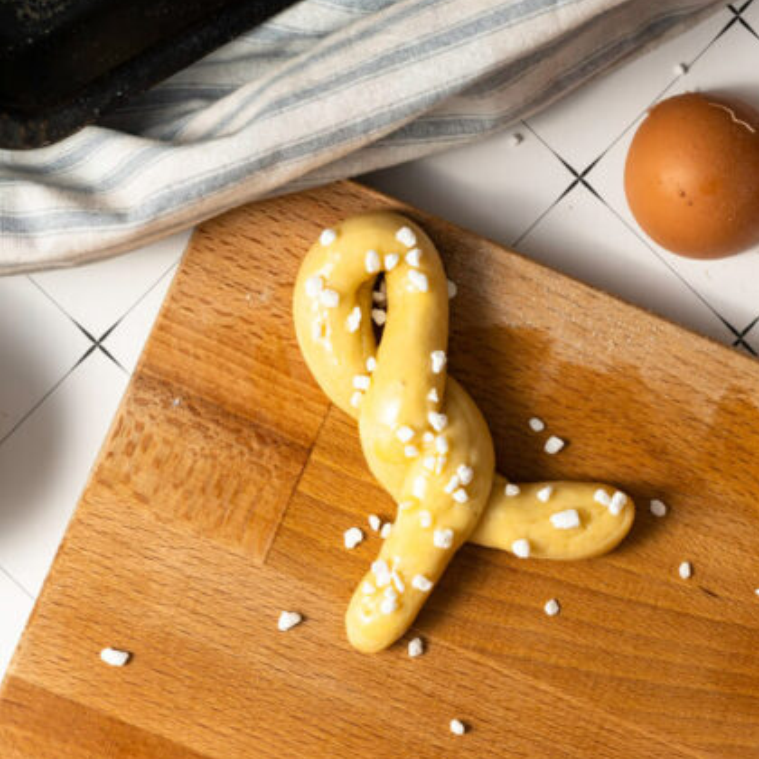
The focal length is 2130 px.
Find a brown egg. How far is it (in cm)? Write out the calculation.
Pixel: (705, 176)
Endpoints: (682, 253), (729, 100)
Span in pixels = sqrt((729 - 682)^2 + (253 - 100)^2) = 160 px
Actual span ≈ 4.2 cm
Distance = focal length * actual span / span in pixels = 2130 * 4.2 / 160 = 55.9 cm
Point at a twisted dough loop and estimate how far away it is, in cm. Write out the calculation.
Pixel: (423, 425)
Endpoints: (335, 230), (490, 548)
Span in pixels = sqrt((490 - 335)^2 + (548 - 230)^2) = 354 px
Actual span ≈ 9.1 cm
Distance = focal length * actual span / span in pixels = 2130 * 9.1 / 354 = 54.8 cm
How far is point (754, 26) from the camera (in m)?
0.578
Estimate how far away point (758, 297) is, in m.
0.579
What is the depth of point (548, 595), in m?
0.567
